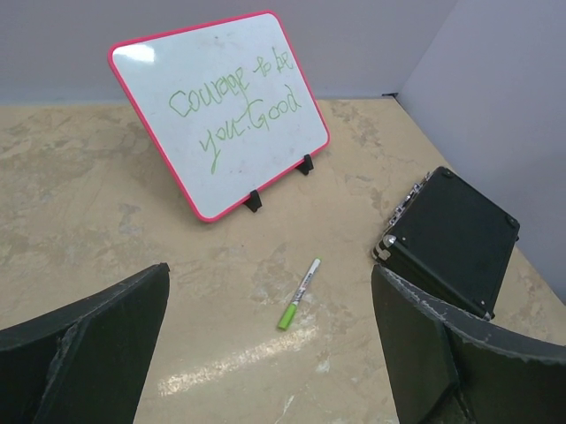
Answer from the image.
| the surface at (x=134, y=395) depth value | 0.115m |
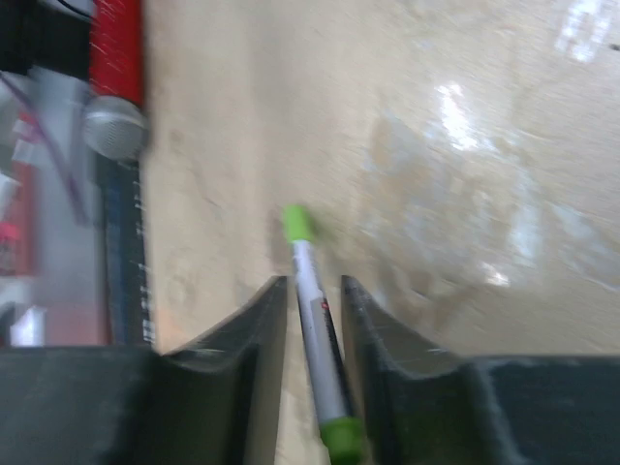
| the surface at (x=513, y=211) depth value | 0.135m |
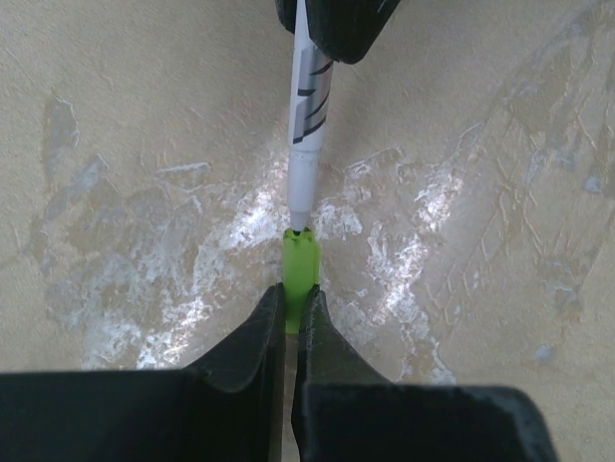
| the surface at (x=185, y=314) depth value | 0.157m |
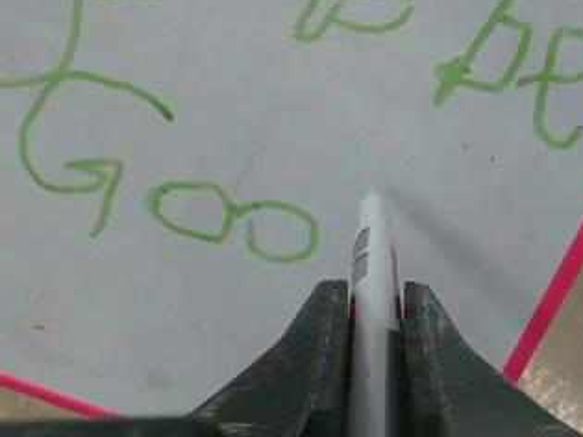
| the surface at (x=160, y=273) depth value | 0.253m |
